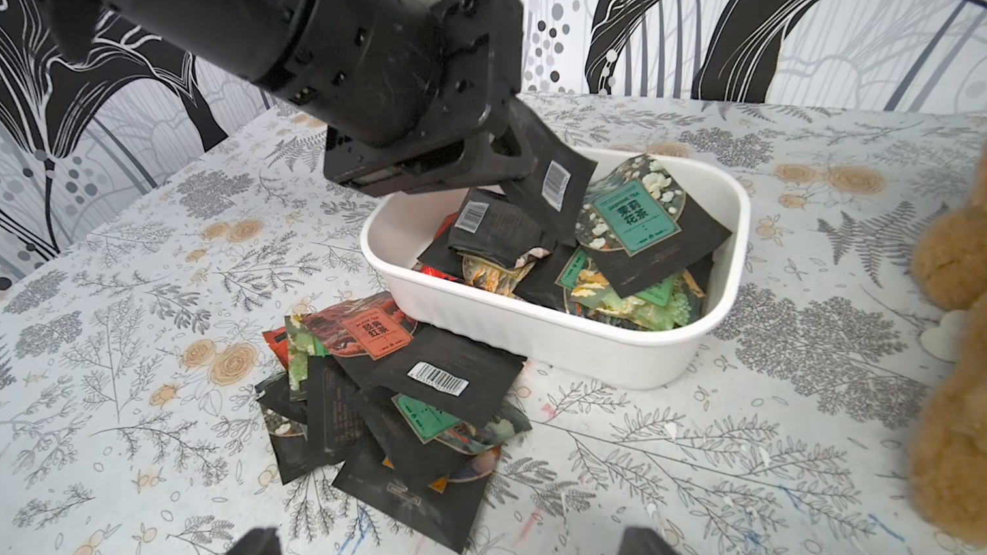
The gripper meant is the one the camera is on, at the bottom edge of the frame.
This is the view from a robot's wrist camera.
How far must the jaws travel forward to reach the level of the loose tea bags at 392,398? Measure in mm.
155 millimetres in the pointing direction.
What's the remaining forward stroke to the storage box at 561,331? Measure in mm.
The storage box at 561,331: 155 millimetres.
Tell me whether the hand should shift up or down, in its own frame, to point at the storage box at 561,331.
For pointing at the storage box at 561,331, the required vertical shift in the gripper frame is down.
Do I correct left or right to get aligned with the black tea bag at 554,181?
Right.
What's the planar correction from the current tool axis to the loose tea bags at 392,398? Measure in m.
Go 0.04 metres to the left and 0.08 metres down.
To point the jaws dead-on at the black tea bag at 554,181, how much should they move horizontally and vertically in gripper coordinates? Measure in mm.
To line the gripper up with the black tea bag at 554,181 in its own frame, it should move 56 millimetres to the right and 35 millimetres up.
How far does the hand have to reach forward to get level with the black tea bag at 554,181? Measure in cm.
Estimated 18 centimetres.
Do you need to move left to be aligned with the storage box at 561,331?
no
